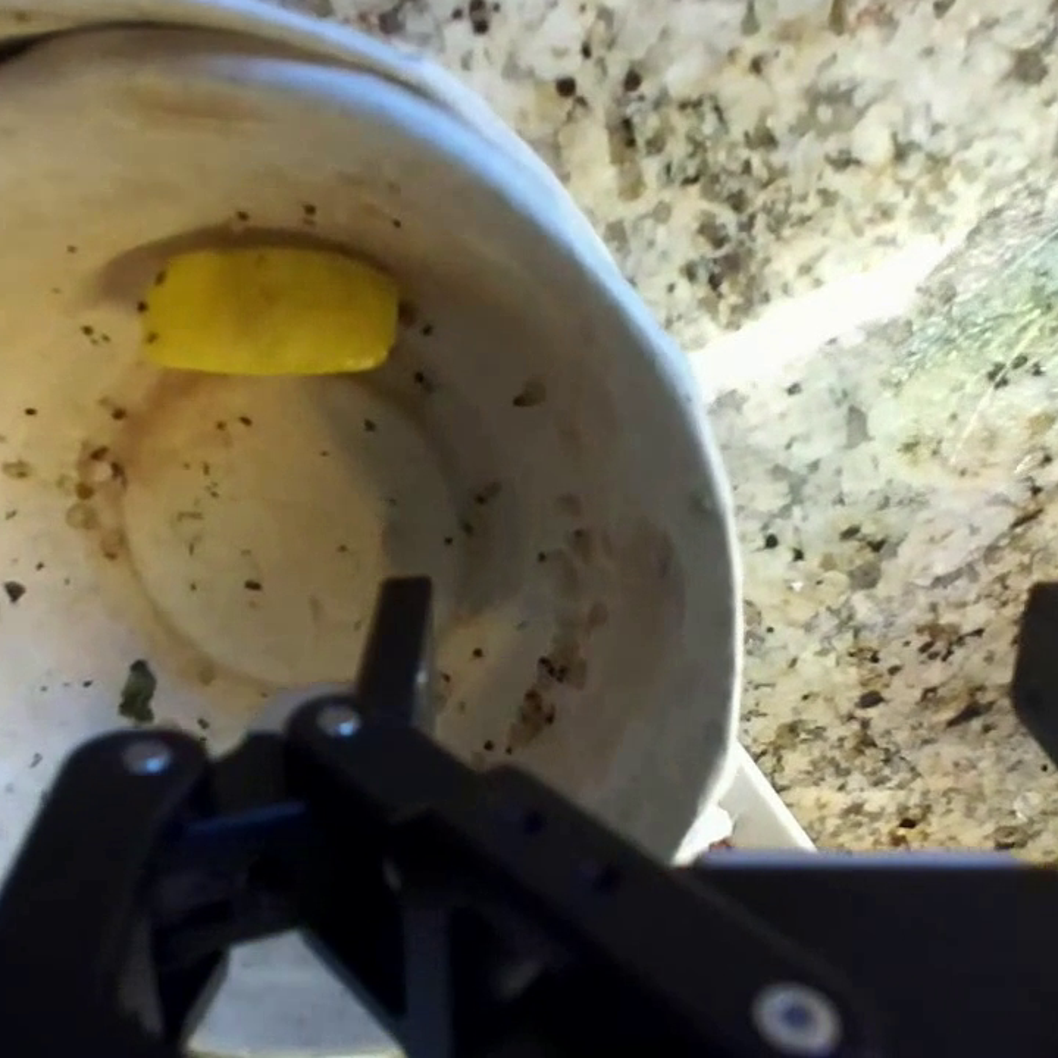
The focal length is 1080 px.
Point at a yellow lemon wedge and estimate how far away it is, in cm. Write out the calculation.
Pixel: (259, 310)
Edges: (269, 247), (269, 373)
Size in the image = 373 − 247 = 126 px
Real size ≈ 2.4 cm
Depth = focal length × real size ÷ size in the image = 1080 × 2.4 ÷ 126 = 20.6 cm
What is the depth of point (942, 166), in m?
0.26
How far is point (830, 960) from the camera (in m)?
0.08
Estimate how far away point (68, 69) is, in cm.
14.5
